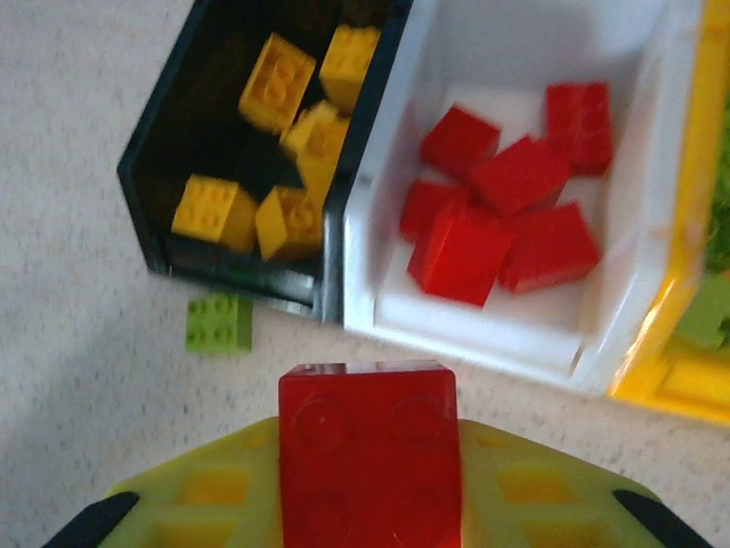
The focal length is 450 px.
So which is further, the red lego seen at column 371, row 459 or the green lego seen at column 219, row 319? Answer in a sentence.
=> In terms of distance to the camera, between the red lego seen at column 371, row 459 and the green lego seen at column 219, row 319 the larger belongs to the green lego.
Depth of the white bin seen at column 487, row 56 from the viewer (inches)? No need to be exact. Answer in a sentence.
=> In camera coordinates, the white bin seen at column 487, row 56 has a depth of 10 in.
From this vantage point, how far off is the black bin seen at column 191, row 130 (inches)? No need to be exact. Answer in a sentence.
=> The distance between the lens and the black bin seen at column 191, row 130 is 10 in.
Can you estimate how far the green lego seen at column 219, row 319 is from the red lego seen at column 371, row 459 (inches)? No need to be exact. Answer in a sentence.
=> The distance of the red lego seen at column 371, row 459 from the green lego seen at column 219, row 319 is about 8 in.
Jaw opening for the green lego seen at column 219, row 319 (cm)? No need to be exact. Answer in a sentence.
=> The physical width of the green lego seen at column 219, row 319 comes out to 4 cm.
